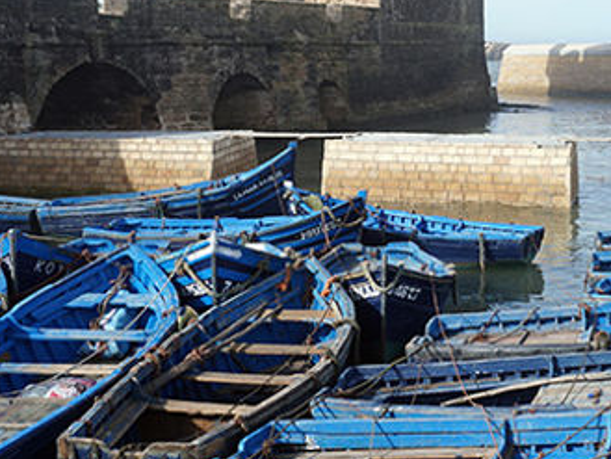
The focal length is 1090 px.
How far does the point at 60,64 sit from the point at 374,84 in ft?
39.6

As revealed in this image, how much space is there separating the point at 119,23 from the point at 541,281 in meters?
13.5

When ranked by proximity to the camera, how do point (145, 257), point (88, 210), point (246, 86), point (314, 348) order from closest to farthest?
point (314, 348), point (145, 257), point (88, 210), point (246, 86)

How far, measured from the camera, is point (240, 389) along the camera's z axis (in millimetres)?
9351

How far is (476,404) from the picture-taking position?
8.50 meters

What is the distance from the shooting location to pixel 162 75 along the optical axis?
26.2 m

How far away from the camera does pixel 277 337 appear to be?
10.7 meters

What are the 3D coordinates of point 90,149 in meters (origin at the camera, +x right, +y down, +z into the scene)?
(-4.11, -1.55, 21.60)

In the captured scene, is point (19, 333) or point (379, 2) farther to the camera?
point (379, 2)

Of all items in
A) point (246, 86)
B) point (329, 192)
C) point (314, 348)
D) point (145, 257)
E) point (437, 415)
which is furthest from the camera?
point (246, 86)

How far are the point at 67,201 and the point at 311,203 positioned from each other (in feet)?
11.6

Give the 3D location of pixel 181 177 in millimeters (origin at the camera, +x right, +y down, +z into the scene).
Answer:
(-2293, -978, 20738)

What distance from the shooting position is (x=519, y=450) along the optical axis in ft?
23.1

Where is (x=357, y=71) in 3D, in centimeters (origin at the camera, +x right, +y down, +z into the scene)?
(156, -473, 3258)

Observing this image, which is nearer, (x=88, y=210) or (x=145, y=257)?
(x=145, y=257)

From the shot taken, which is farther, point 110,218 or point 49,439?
point 110,218

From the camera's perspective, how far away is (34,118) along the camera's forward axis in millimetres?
23806

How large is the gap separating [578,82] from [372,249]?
158 ft

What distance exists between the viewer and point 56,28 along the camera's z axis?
23.7 metres

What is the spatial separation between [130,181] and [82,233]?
5804mm

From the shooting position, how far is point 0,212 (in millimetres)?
16095

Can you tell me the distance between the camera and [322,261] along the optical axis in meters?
12.4

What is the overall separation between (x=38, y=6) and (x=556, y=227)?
39.4 feet
